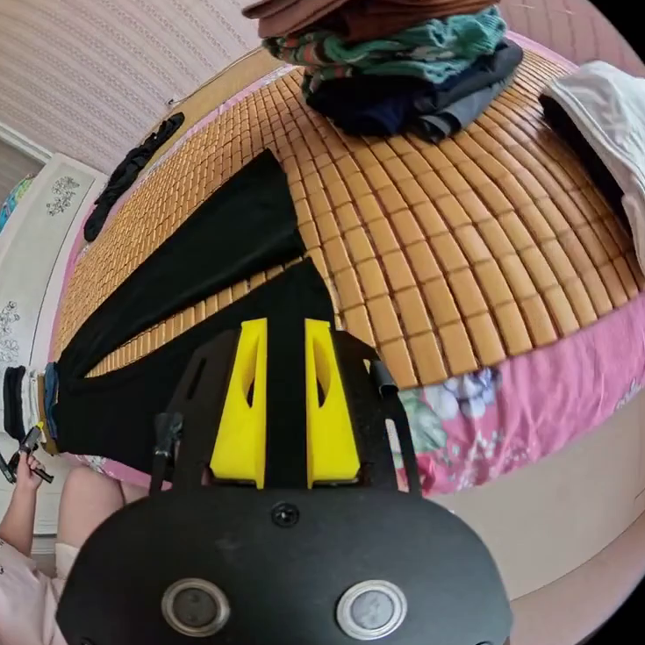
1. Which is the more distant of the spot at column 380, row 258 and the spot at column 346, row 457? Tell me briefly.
The spot at column 380, row 258 is further away.
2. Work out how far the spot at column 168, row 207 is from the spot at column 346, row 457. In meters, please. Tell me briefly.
Best guess: 0.570 meters.
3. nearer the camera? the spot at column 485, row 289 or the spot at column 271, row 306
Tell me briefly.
That's the spot at column 485, row 289.
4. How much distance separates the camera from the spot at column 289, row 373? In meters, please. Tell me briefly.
0.202 meters, roughly.
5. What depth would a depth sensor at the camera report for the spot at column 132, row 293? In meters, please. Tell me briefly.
Roughly 0.363 meters.
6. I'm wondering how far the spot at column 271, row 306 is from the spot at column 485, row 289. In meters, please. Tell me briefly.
0.184 meters or so.
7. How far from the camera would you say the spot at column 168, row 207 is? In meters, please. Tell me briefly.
Roughly 0.424 meters from the viewpoint.
